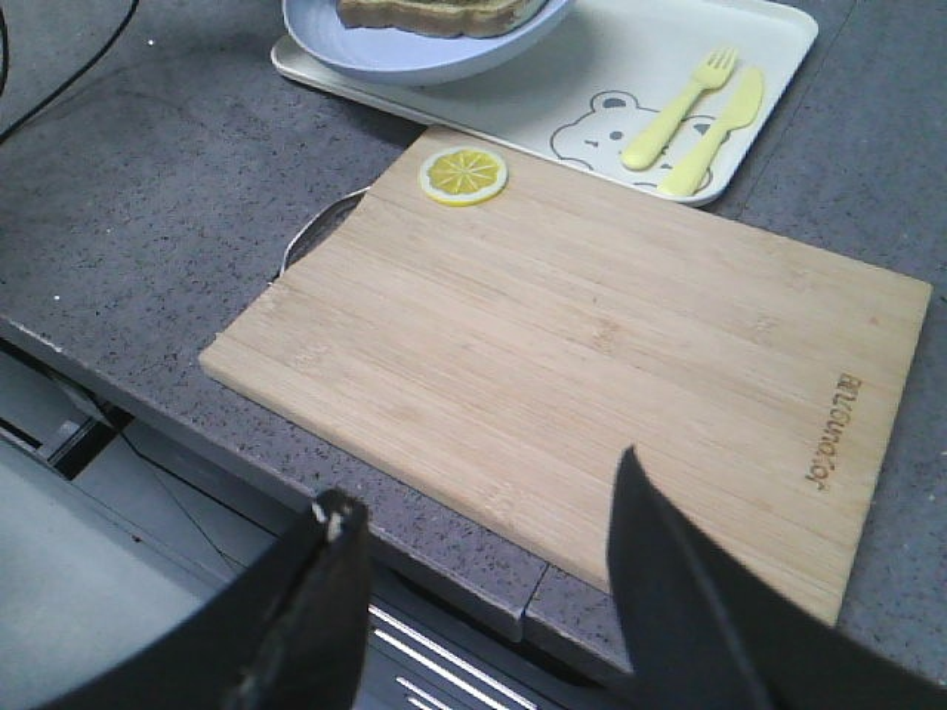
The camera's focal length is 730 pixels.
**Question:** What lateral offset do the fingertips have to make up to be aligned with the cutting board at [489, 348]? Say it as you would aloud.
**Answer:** right six millimetres

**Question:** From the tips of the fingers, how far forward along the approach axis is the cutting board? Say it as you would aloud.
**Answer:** two hundred sixty-five millimetres

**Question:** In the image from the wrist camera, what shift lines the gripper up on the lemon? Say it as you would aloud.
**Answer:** left ten millimetres; up three millimetres

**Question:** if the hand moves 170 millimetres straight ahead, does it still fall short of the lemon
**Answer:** yes

